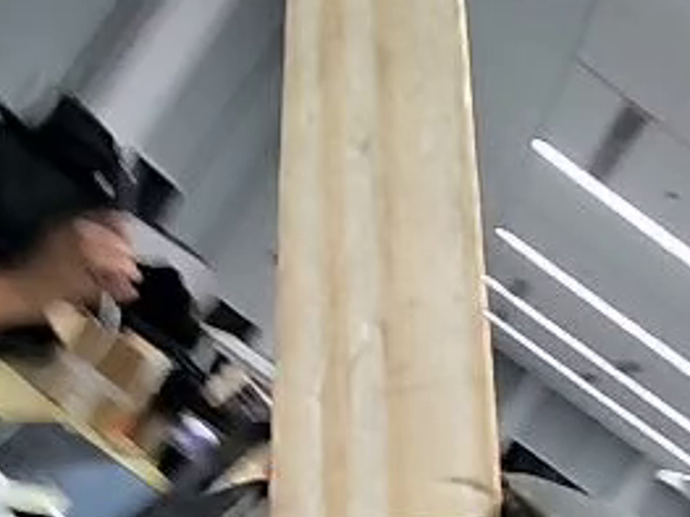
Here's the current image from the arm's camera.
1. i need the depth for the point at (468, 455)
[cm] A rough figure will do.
10 centimeters from the camera.
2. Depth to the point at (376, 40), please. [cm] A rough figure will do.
It's about 14 centimeters away.
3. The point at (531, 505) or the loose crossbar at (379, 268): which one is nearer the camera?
The point at (531, 505), it seems.
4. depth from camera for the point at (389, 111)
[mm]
I'd say 136 millimeters.
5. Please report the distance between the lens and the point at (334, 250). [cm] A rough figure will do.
Maybe 12 centimeters.
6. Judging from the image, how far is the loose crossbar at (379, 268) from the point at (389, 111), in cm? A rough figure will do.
Estimated: 3 centimeters.
